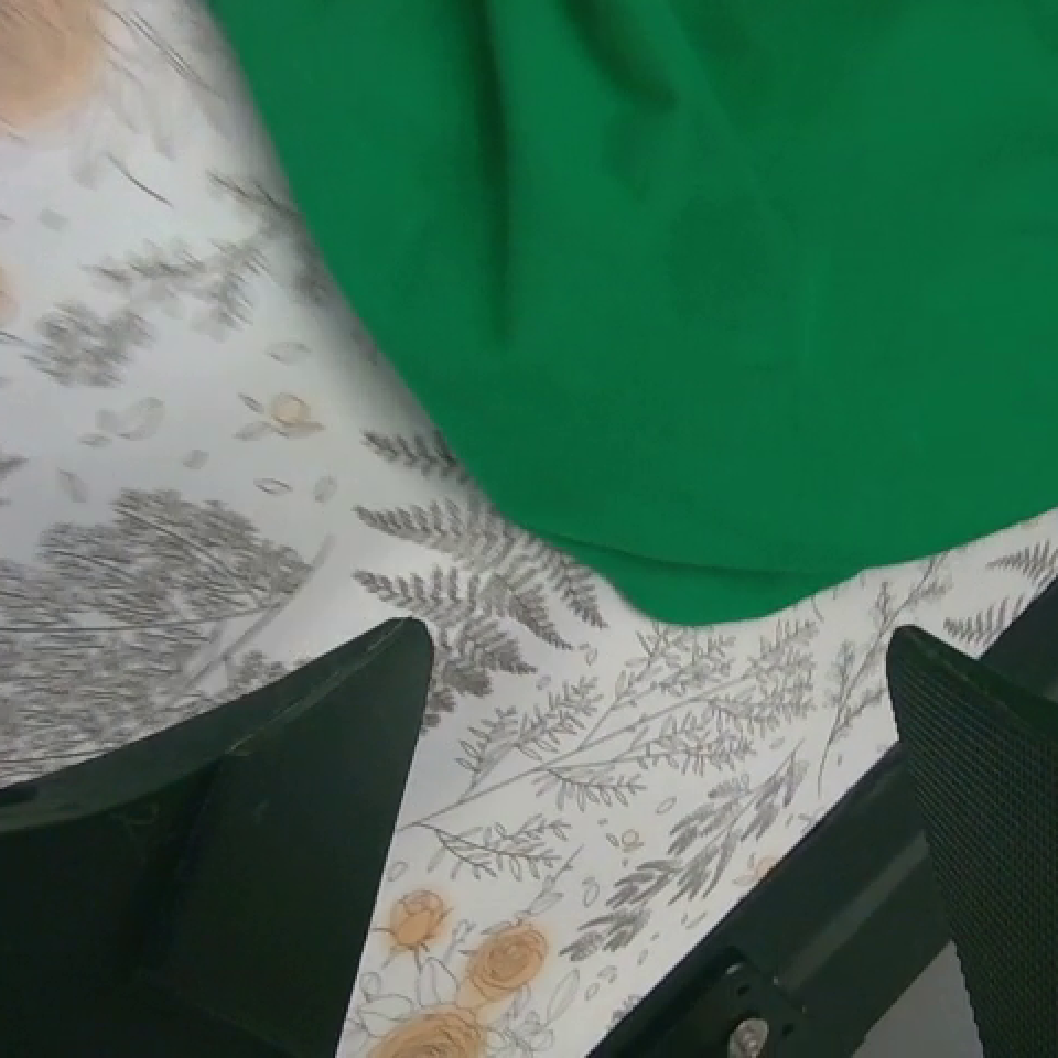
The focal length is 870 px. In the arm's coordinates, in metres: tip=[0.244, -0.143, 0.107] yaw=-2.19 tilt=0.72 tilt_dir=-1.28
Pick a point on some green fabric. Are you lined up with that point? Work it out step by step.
Green fabric: at (776, 298)
Spot straight below the gripper: (497, 511)
Gap right in the image ≈ 0.084 m
Gap up in the image ≈ 0.050 m
Image right, in the arm's axes = (cos(yaw), sin(yaw)) = (cos(-2.19), sin(-2.19)) = (-0.580, -0.814)
Image up, in the arm's axes = (-sin(yaw), cos(yaw)) = (0.814, -0.580)
Move = gap right * image right + gap up * image up = 0.084 * (-0.580, -0.814) + 0.050 * (0.814, -0.580) = (-0.008, -0.097) m
New position = tip + move = (0.244, -0.143) + (-0.008, -0.097) = (0.236, -0.240) m
Length of the move = sqrt((-0.008)^2 + (-0.097)^2) = 0.097 m
Lined up (within 0.02 m)? 0.097 >= 0.02, so no
